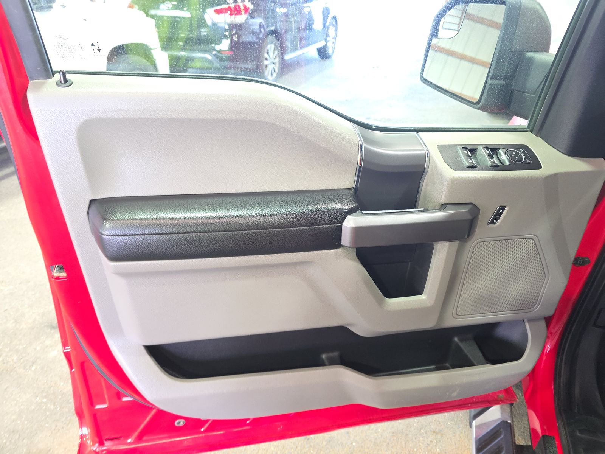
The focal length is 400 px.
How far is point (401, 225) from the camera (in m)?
0.702
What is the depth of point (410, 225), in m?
0.702
